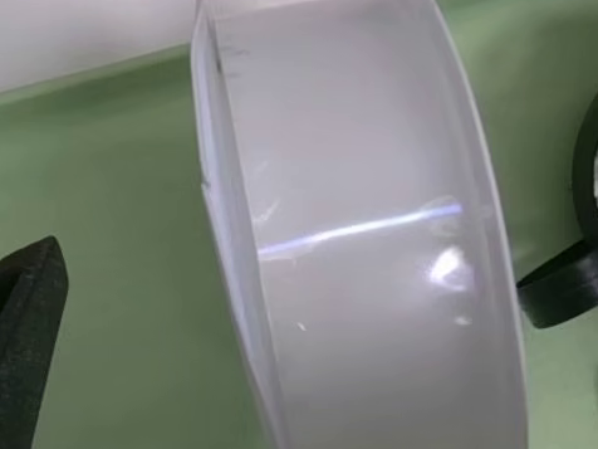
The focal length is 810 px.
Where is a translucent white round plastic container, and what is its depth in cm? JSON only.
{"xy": [353, 206], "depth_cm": 10.6}
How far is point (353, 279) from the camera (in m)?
0.11
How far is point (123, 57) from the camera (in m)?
0.21
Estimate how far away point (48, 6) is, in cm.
21.0
